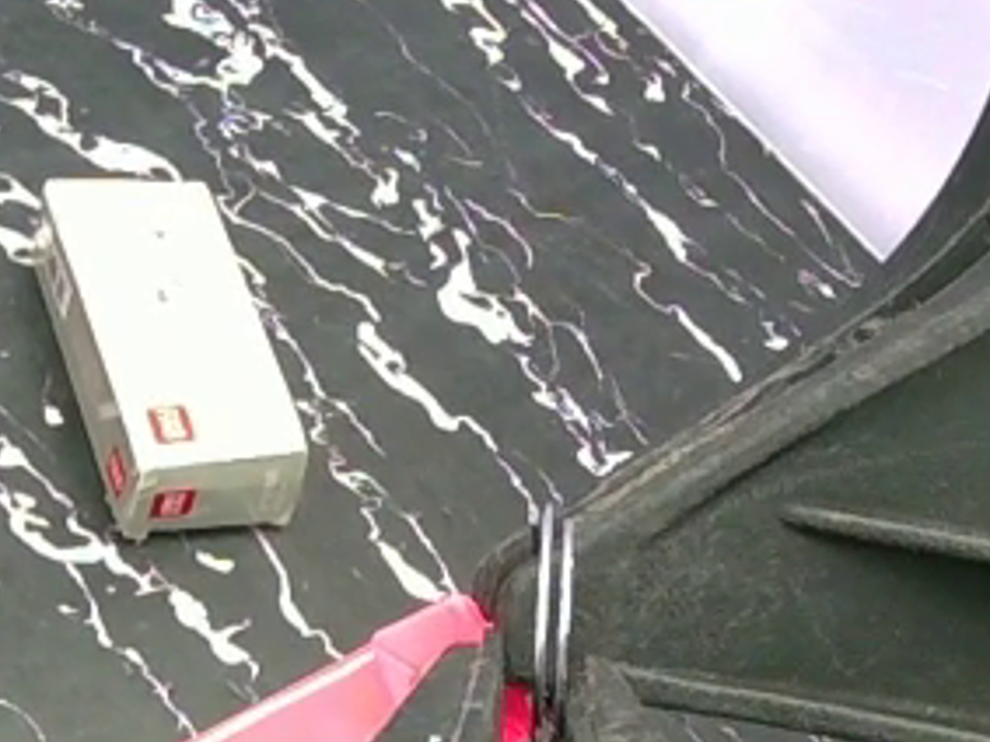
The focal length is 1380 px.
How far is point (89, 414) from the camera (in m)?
0.42
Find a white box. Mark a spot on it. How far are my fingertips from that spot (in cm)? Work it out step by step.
Where the fingertips would meet: at (528, 691), depth ≈ 14.9 cm
White box: at (194, 421), depth ≈ 39.9 cm
Ahead = object depth - fingertip depth = 39.9 - 14.9 = 25.0 cm
Right of the fingertips ≈ -10.0 cm
Down from the fingertips ≈ -4.6 cm
Straight-line distance = √(ahead² + right² + down²) = √(25.0² + (-10.0)² + (-4.6)²) = 27.3 cm
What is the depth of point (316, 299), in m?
0.50
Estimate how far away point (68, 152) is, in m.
0.48
